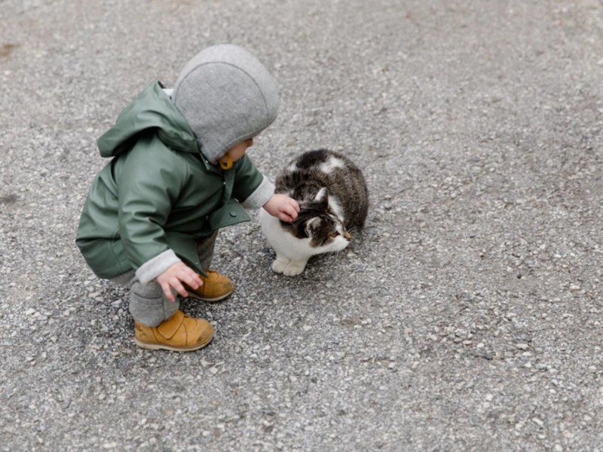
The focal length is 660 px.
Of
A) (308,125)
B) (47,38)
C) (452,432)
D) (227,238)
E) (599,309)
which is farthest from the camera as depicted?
(47,38)

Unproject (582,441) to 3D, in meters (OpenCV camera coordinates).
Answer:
(1.05, 0.80, 2.46)

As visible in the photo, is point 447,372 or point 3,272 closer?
point 447,372

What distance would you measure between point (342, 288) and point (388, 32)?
2.79m

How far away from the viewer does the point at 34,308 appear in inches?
123

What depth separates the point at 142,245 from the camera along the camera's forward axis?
2362 mm

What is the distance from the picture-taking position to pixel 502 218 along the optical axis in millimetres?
3619

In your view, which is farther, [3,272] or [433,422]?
[3,272]

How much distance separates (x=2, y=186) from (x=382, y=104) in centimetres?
249

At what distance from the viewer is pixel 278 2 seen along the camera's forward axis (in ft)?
18.5

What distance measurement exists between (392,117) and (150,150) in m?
2.38

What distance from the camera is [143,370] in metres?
2.81

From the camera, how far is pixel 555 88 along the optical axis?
4628mm

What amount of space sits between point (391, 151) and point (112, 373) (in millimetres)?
2230

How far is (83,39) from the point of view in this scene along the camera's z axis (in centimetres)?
527

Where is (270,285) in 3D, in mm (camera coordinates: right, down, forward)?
(-150, 291, 3273)

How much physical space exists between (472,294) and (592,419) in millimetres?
797

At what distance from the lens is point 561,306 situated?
306 cm

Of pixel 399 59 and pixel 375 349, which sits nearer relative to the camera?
pixel 375 349

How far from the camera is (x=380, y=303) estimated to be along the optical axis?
10.3ft

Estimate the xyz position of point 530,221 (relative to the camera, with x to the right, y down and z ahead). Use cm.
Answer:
(124, -2, 358)

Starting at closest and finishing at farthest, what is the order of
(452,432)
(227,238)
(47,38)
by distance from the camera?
(452,432), (227,238), (47,38)

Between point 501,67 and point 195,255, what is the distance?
3.12 meters
